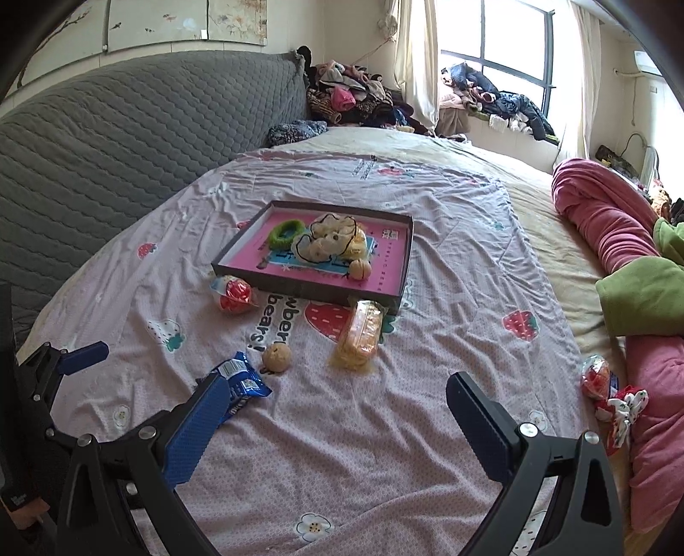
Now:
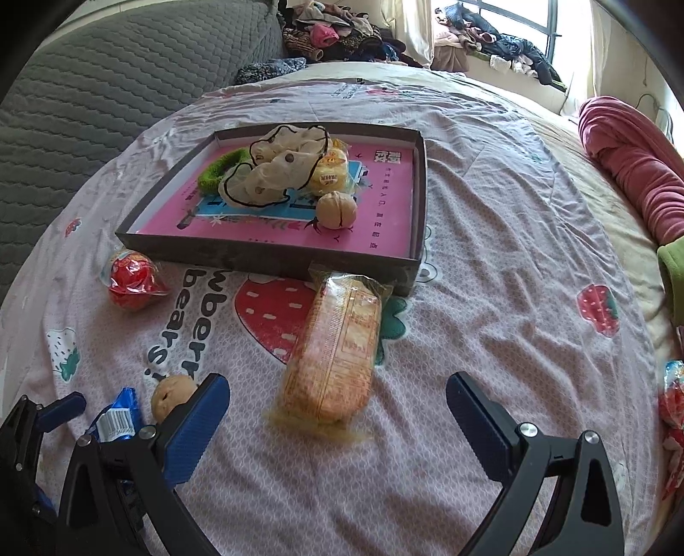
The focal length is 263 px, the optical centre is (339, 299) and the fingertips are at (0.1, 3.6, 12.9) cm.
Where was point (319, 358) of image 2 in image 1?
[356, 332]
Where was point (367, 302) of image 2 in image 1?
[376, 313]
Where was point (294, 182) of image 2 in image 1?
[337, 251]
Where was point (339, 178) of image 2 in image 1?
[361, 251]
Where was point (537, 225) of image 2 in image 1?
[483, 277]
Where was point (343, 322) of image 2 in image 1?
[365, 320]
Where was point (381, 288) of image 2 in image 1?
[383, 308]
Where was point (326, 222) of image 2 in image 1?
[354, 276]
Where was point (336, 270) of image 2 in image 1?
[361, 298]
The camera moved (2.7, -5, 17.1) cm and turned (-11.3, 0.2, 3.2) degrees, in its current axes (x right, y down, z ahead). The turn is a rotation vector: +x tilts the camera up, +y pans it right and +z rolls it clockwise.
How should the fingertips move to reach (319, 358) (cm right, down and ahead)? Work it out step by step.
Same point in image 1: (356, 332)
Lens distortion: small
Without the rotation = (356, 332) rotated by (11.3, -0.2, -3.2) degrees = (355, 279)
Disparity in y = 279 - 358 = -79 px
Pixels from centre = 279 - 299 = -20 px
Depth = (focal length * move down - pixels from centre * move ahead) / disparity = (263 * (-5) - (-20) * 17.1) / (-79) = (-1315 - (-342)) / (-79) = -973 / (-79) = 12.3 cm
Right of the camera = (x - centre x) * depth / focal length = (319 - 339) * 12.3 / 263 = -0.9 cm
Down from the camera = (y - centre y) * depth / focal length = (358 - 299) * 12.3 / 263 = 2.8 cm
Offset = (right, down, depth) - fingertips = (-0.9, 2.8, 12.3) - (0.1, 3.6, 12.9) = (-1.0, -0.8, -0.6) cm
Would the fingertips close on that exact spot? yes
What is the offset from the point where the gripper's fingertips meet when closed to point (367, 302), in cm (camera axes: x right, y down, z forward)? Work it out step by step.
Same point in image 1: (376, 313)
Lens distortion: small
Without the rotation = (376, 313) rotated by (11.3, -0.2, -3.2) degrees = (375, 259)
Disparity in y = 259 - 302 = -43 px
Pixels from centre = 259 - 299 = -40 px
Depth = (focal length * move down - pixels from centre * move ahead) / disparity = (263 * (-5) - (-40) * 17.1) / (-43) = (-1315 - (-684)) / (-43) = -631 / (-43) = 14.7 cm
Right of the camera = (x - centre x) * depth / focal length = (367 - 339) * 14.7 / 263 = 1.6 cm
Down from the camera = (y - centre y) * depth / focal length = (302 - 299) * 14.7 / 263 = 0.2 cm
Offset = (right, down, depth) - fingertips = (1.6, 0.2, 14.7) - (0.1, 3.6, 12.9) = (1.5, -3.4, 1.8) cm
Would the fingertips close on that exact spot? no
